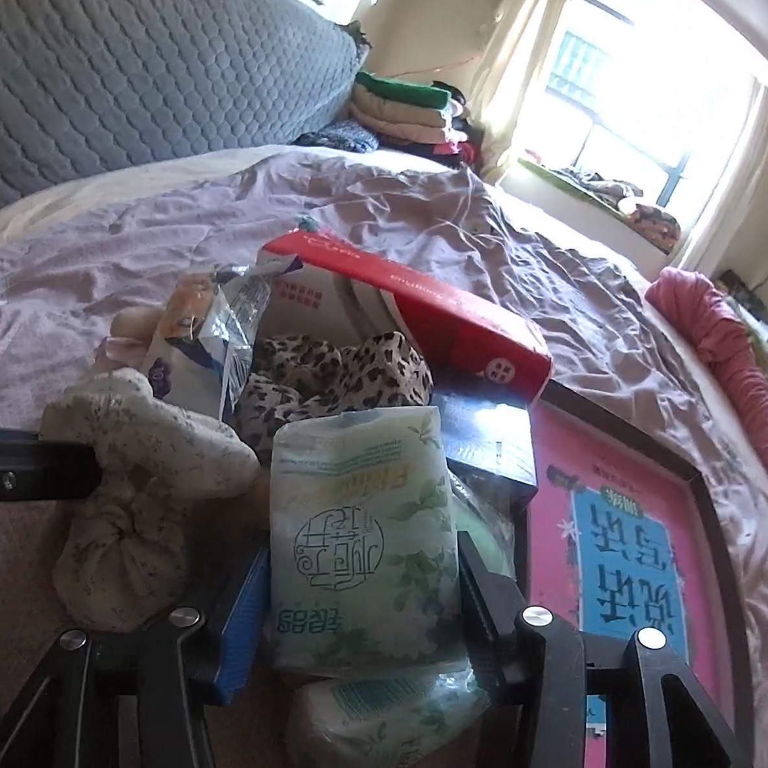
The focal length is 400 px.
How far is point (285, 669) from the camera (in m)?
0.09
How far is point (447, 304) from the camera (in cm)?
20.8
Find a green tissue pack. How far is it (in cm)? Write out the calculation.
Location: (367, 523)
Endpoints: (271, 548), (456, 536)
Span in the image = sqrt((456 - 271)**2 + (548 - 536)**2) = 185 px
True span ~ 5.1 cm
Distance = focal length * true span / span in the image = 400 * 5.1 / 185 = 11.0 cm
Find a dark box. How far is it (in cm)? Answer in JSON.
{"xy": [489, 433], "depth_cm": 17.3}
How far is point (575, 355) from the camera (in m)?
0.41
